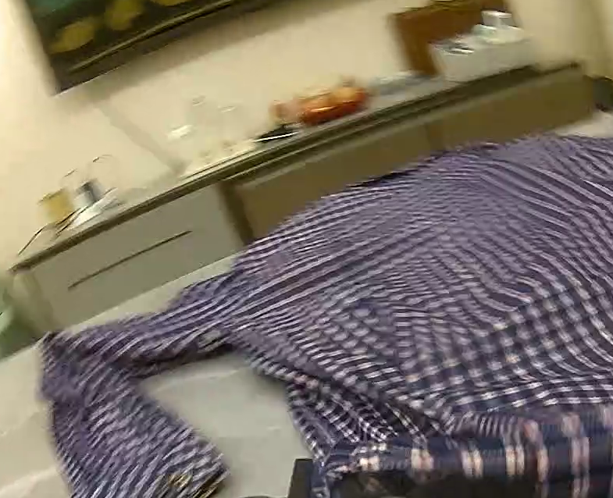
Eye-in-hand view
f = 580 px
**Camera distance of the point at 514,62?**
Looks like 1641 mm.

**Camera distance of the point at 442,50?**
Looks like 1670 mm.

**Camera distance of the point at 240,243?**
Looks like 1645 mm.

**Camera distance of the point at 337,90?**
Looks like 1725 mm.

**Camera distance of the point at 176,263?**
Looks like 1631 mm.

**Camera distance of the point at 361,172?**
Looks like 1639 mm.

